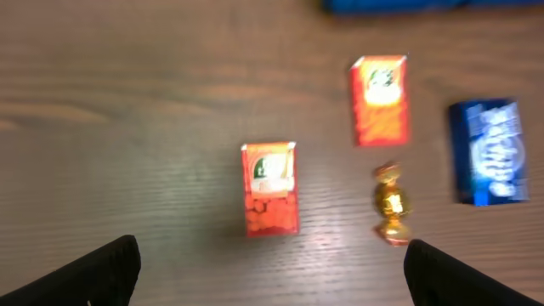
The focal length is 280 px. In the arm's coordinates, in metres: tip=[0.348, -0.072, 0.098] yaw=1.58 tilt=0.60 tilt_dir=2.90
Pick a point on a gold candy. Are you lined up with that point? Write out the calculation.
Gold candy: at (391, 204)
Where the gripper would land if lowered vertically: (251, 219)
Offset right in the picture ≈ 0.104 m
Offset up in the picture ≈ 0.011 m
Picture right, in the arm's axes = (cos(yaw), sin(yaw)) = (cos(1.58), sin(1.58)) = (-0.009, 1.000)
Picture up, in the arm's axes = (-sin(yaw), cos(yaw)) = (-1.000, -0.009)
Move = offset right × picture right + offset up × picture up = 0.104 × (-0.009, 1.000) + 0.011 × (-1.000, -0.009) = (-0.012, 0.104) m
Target = tip + move = (0.348, -0.072) + (-0.012, 0.104) = (0.336, 0.032) m
Distance to move = √((-0.012)² + 0.104²) = 0.105 m
Lined up (within 0.02 m)? 0.105 ≥ 0.02, so no
